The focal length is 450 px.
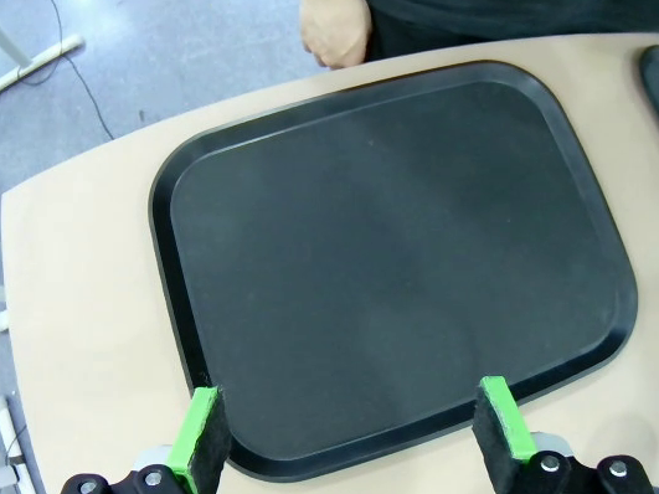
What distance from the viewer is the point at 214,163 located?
1.111ft

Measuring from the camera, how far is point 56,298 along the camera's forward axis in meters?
0.32

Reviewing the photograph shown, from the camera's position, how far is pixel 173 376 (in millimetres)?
303

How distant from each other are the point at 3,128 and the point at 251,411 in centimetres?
167.7

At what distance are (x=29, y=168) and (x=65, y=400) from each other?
135.6 cm

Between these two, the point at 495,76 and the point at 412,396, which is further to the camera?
the point at 495,76

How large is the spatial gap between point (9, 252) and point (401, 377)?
35.0 centimetres

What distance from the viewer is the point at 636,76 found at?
1.192 ft

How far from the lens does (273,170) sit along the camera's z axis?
335 mm

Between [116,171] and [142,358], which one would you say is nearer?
[142,358]

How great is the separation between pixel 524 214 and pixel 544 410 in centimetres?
15.0

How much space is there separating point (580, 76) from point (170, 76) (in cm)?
131.3

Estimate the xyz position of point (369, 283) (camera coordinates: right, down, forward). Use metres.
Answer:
(0.028, 0.026, 0.313)

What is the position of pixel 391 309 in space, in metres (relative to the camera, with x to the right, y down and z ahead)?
(0.043, 0.043, 0.308)

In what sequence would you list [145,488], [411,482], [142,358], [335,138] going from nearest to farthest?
1. [145,488]
2. [411,482]
3. [142,358]
4. [335,138]

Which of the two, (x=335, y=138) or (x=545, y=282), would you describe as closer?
(x=545, y=282)

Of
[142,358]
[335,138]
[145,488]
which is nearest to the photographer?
[145,488]

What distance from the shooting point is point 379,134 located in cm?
34.1

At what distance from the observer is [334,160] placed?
13.23 inches

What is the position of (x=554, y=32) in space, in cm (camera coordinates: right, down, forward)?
(22.9, -22.6, 39.0)

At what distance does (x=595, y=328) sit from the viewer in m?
0.30

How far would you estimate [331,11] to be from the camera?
39.4cm

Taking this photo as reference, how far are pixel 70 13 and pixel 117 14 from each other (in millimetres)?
264
